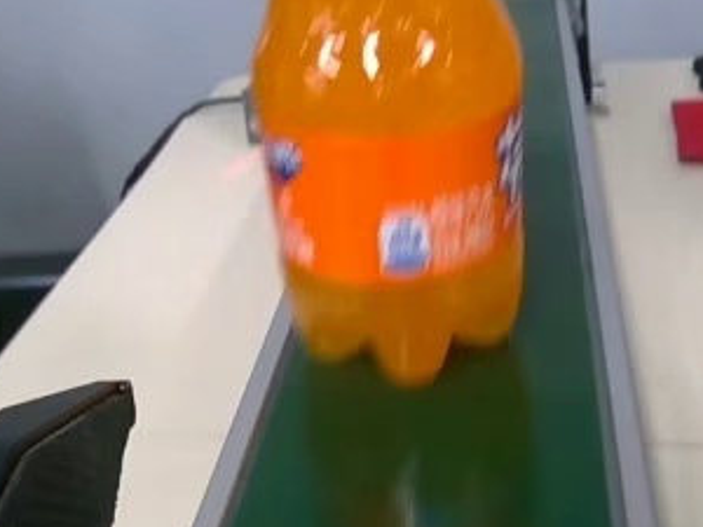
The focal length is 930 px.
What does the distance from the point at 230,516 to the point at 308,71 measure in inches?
3.93

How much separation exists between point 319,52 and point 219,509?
0.103 m

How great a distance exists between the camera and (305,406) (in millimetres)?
221

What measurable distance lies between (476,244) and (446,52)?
0.044 metres

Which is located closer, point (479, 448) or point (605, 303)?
point (479, 448)

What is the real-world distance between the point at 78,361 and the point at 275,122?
231mm

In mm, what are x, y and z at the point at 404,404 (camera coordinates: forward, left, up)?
(218, -12, -33)

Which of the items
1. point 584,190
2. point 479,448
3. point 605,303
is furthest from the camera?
point 584,190

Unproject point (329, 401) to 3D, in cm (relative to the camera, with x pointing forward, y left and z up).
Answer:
(22.2, 0.5, -3.3)

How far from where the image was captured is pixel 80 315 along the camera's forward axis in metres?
0.455

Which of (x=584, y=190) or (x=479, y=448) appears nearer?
(x=479, y=448)

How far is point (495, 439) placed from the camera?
0.204m

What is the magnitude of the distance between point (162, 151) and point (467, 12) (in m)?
0.425

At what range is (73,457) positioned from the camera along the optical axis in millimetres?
82

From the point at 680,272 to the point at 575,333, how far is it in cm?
17.8

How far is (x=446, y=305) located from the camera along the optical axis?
223 millimetres

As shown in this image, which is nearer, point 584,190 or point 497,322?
point 497,322

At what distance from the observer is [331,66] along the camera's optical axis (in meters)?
0.210

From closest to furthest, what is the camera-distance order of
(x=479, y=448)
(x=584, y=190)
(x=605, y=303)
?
(x=479, y=448)
(x=605, y=303)
(x=584, y=190)

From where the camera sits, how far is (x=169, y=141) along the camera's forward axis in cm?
62.0

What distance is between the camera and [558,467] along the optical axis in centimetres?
19.4

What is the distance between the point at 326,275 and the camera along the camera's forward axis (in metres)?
0.225

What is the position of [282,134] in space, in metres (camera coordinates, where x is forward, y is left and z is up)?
(0.221, 0.016, 0.030)
